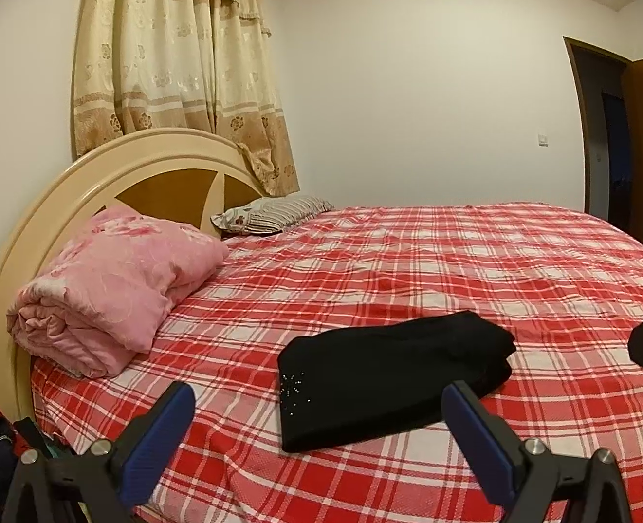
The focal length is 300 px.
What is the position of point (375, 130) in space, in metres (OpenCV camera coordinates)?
(0.410, -1.022, 2.124)

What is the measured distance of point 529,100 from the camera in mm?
1722

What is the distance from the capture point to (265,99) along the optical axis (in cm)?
166.4

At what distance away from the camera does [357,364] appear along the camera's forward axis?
13.56 inches

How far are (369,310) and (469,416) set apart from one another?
17.98 inches

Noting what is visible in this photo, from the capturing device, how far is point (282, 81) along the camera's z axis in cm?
216.1

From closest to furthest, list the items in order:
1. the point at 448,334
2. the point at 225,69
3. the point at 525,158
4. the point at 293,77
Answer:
the point at 448,334 < the point at 225,69 < the point at 525,158 < the point at 293,77

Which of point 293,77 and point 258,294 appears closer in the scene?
point 258,294

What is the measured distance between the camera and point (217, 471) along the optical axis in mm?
258

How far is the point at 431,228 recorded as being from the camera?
1.048 meters

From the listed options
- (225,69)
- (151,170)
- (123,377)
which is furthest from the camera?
(225,69)

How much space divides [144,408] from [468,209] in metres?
1.492

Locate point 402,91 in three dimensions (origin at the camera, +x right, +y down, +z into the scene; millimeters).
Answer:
(626, -1346, 2006)

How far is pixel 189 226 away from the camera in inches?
32.89

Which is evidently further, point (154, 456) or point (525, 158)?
point (525, 158)

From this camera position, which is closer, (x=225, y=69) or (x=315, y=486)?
(x=315, y=486)

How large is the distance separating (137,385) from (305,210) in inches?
46.83

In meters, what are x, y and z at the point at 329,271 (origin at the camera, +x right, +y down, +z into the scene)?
(0.019, 0.026, 0.745)

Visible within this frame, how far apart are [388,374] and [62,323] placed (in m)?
0.572

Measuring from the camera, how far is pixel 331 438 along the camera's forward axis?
270 millimetres

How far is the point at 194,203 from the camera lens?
1.196m

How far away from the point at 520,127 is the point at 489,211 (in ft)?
4.195

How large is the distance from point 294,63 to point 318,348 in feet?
8.218
